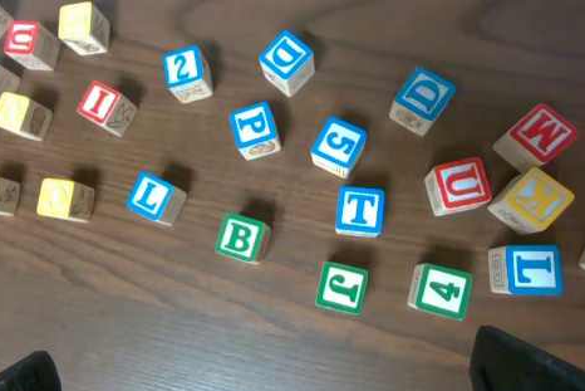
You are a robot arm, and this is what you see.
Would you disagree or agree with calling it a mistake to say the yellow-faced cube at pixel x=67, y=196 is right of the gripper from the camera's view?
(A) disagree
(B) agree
(B)
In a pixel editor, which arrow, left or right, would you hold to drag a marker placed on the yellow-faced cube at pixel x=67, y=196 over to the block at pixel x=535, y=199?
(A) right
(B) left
(A)
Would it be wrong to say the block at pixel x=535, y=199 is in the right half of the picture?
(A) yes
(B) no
(B)
